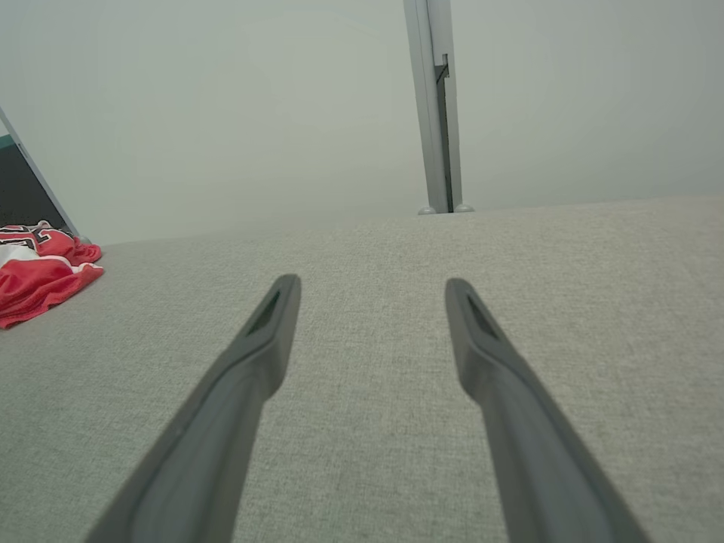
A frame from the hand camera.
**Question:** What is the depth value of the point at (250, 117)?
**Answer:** 70.5 cm, roughly.

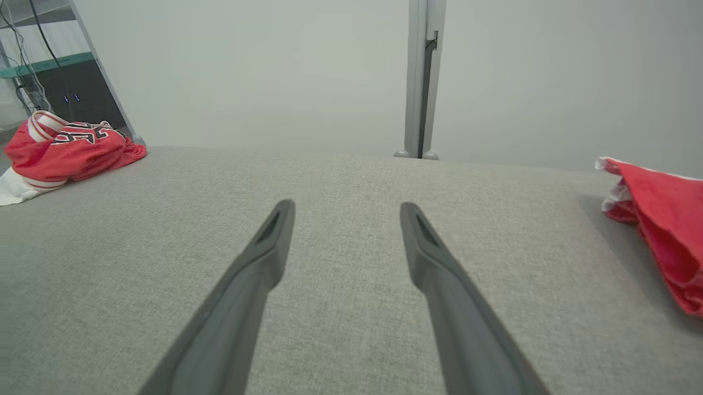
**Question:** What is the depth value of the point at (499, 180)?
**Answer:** 30.9 cm, roughly.

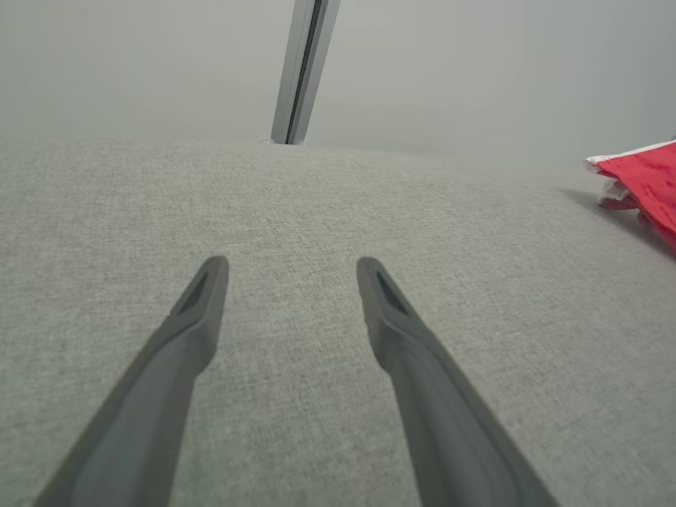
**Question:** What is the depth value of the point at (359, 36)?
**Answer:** 52.2 cm, roughly.

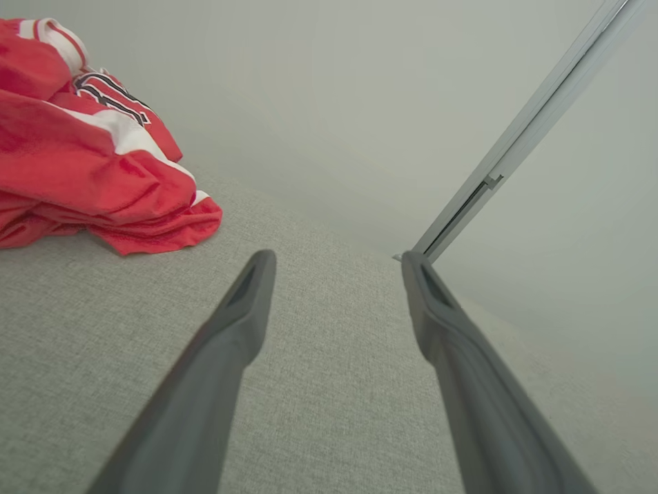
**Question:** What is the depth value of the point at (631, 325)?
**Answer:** 78.3 cm, roughly.

